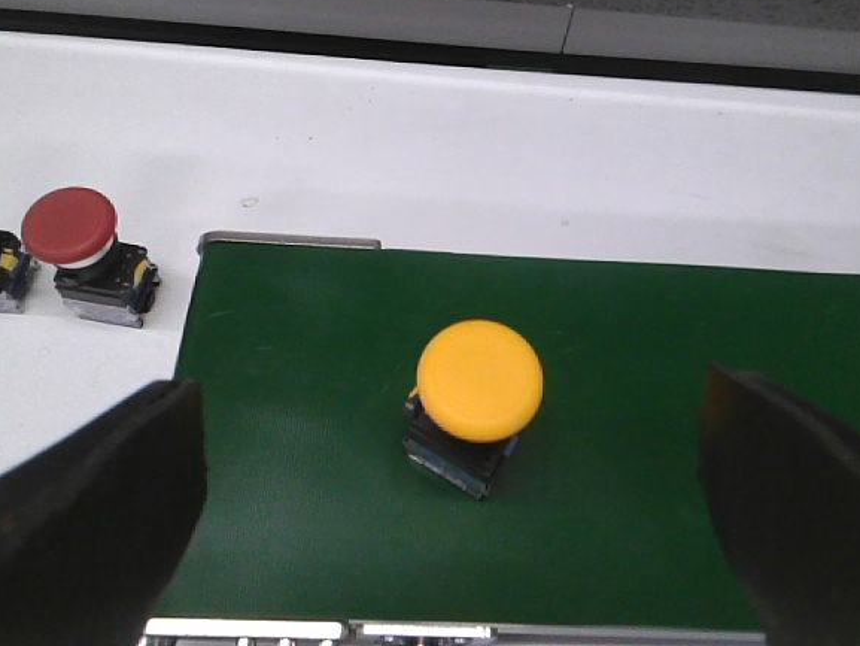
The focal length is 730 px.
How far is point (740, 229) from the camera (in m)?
0.42
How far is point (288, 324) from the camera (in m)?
0.30
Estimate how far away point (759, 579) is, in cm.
8.9
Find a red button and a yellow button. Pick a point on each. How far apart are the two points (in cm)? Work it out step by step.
Red button: pixel (70, 224), depth: about 31.0 cm
Yellow button: pixel (477, 369), depth: about 22.7 cm
Difference in the image plane: about 17.5 cm
Depth difference = 31.0 - 22.7 = 8.3 cm
Distance = sqrt(difference in the image plane^2 + depth difference^2) = sqrt(17.5^2 + 8.3^2) = 19.4 cm
